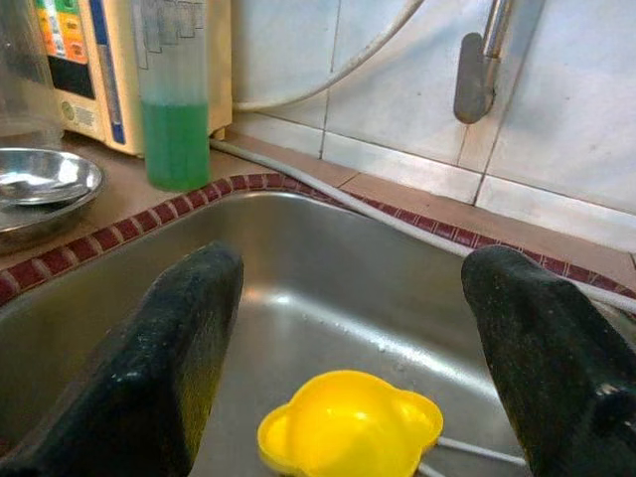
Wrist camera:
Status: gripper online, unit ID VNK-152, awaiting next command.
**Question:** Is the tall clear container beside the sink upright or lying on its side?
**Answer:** The tall clear container is upright.

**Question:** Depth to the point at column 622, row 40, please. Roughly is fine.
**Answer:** About 322mm.

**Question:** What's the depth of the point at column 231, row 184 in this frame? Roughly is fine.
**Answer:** About 420mm.

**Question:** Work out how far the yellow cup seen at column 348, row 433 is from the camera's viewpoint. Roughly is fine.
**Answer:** About 339mm.

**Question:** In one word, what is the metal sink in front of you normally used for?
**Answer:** Washing

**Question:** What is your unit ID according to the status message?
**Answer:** My unit ID is VNK-152.

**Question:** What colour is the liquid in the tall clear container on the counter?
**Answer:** Green

